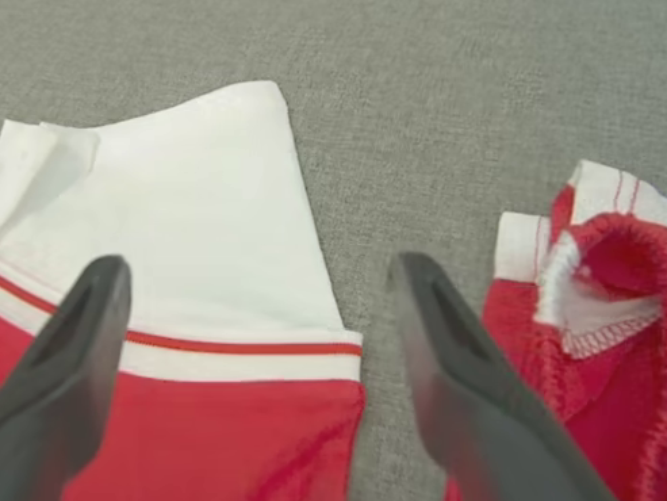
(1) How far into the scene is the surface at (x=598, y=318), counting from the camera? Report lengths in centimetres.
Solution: Roughly 18.6 centimetres.
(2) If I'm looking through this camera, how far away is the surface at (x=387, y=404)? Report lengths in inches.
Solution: Roughly 8.0 inches.
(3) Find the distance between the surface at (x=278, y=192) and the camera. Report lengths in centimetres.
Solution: Roughly 23.5 centimetres.
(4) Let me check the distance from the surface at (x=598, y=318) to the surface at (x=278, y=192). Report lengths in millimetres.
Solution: Roughly 107 millimetres.
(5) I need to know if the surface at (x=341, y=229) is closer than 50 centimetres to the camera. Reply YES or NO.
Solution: YES.
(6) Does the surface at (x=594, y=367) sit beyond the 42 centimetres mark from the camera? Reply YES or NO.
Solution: NO.
